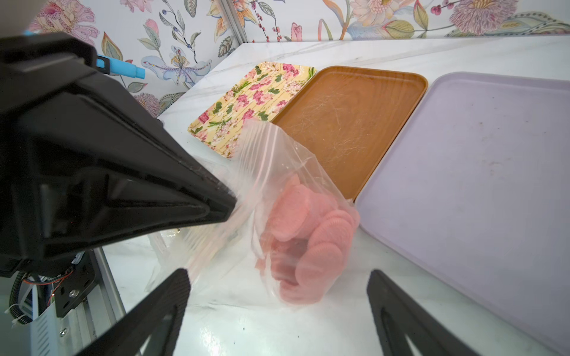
The plain lilac rectangular tray at (x=464, y=199), left of the hand or right of it? Answer: right
What's the remaining forward stroke to the scratched brown rectangular tray at (x=345, y=116)? Answer: 12.2 inches
Find the gripper displacement, left-right and up-down in the camera view, that aligns it with the scratched brown rectangular tray at (x=345, y=116). Answer: 4.8 inches to the right; 0.3 inches up
Guess how far the plain lilac rectangular tray at (x=464, y=199) is from the lens. Answer: 9.0 inches
